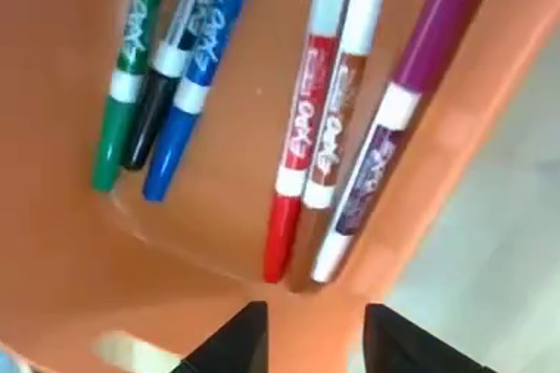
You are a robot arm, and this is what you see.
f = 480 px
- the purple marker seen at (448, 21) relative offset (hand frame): right: 38 millimeters, then up: 69 millimeters, then forward: 52 millimeters
